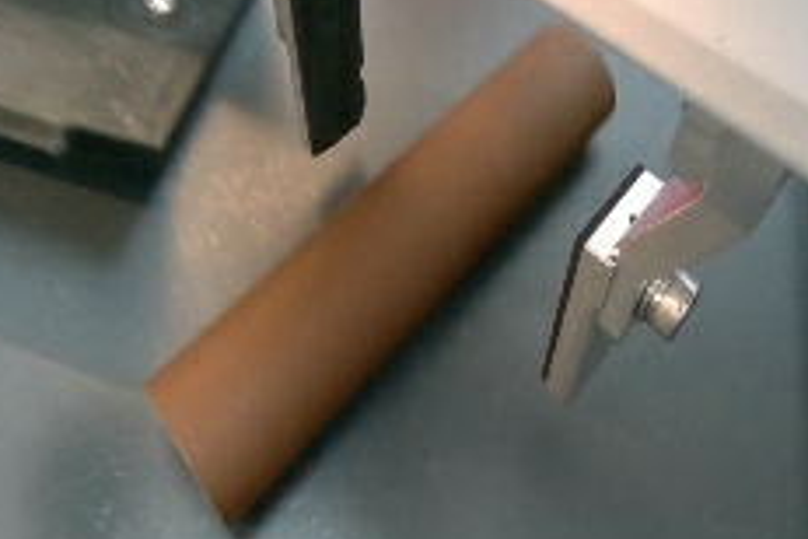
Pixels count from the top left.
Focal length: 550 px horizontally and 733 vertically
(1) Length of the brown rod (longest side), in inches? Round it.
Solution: 6 inches
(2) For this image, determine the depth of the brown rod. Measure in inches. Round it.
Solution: 5 inches
